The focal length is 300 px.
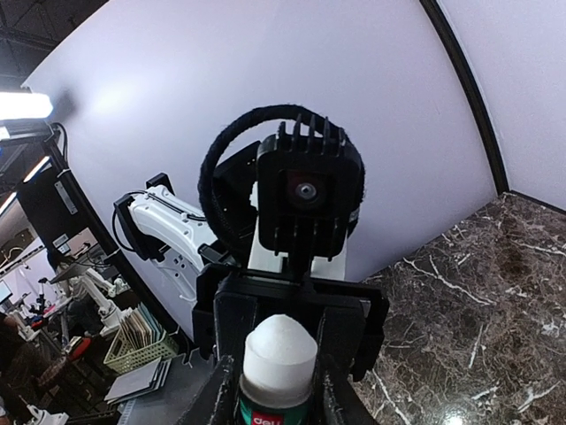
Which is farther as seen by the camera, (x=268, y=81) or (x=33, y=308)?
(x=33, y=308)

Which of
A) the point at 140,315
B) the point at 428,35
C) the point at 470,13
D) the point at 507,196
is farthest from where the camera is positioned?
the point at 140,315

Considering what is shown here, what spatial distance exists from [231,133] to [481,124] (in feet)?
2.57

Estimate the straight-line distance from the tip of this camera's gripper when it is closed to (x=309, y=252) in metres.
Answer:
0.05

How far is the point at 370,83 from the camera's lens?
62.7cm

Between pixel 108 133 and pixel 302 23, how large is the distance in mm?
524

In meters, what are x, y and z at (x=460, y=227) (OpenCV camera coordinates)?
(0.458, 0.034, 0.654)

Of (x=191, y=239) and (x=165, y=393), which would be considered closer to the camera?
(x=191, y=239)

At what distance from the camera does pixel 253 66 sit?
24.16 inches

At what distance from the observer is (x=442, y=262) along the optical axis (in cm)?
58.9

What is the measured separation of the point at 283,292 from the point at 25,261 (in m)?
4.13

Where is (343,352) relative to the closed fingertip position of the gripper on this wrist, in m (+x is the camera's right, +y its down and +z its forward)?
(0.030, 0.009, 0.028)

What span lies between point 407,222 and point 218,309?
27.44 inches

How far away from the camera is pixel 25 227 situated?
3193 millimetres

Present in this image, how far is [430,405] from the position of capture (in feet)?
1.10

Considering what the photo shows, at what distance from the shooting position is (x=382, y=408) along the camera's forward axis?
37.5 cm

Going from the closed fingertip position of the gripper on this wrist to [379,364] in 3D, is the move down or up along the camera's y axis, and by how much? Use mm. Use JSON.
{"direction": "down", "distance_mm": 209}

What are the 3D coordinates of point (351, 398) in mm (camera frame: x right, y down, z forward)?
(19, 47, 65)

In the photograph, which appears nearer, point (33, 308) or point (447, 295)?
point (447, 295)

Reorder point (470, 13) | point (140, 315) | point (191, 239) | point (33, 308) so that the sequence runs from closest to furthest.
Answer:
point (191, 239) < point (470, 13) < point (140, 315) < point (33, 308)

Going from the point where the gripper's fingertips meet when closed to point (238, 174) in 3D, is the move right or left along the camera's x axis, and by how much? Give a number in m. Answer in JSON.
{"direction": "left", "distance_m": 0.026}

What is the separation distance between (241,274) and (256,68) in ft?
1.90

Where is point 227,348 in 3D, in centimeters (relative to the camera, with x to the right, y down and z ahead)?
(-2.0, 5.7, 11.9)

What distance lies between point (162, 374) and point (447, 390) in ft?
2.35

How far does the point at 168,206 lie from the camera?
0.38 m

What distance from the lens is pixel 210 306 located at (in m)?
0.15

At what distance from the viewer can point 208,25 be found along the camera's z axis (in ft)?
1.91
